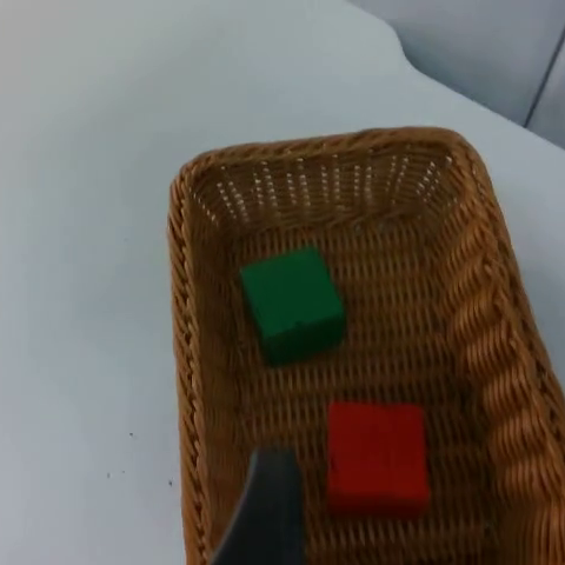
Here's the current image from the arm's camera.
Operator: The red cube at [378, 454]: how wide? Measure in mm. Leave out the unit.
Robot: 48
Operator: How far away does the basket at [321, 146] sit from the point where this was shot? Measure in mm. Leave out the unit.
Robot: 457
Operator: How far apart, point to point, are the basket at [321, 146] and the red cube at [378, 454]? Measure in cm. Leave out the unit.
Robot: 20.1
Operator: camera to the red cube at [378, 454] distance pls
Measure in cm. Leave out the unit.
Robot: 36.2
